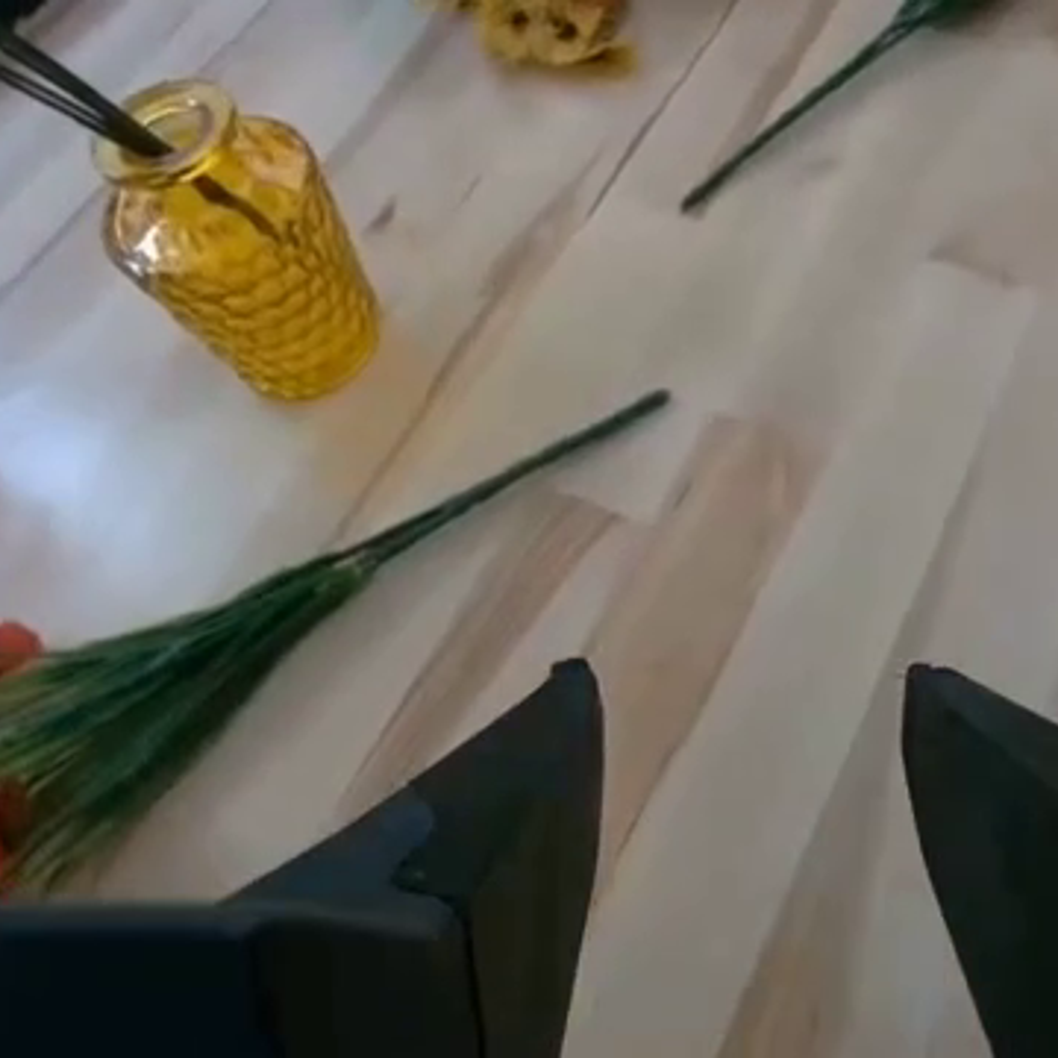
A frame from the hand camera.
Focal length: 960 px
**If the camera were level and pointing due north, would the yellow vase be toward the east or west?**
west

**With 12 o'clock as straight ahead, which is closer to the direction of the yellow vase for a viewer at the camera looking where it looks: 9 o'clock or 3 o'clock?**
9 o'clock

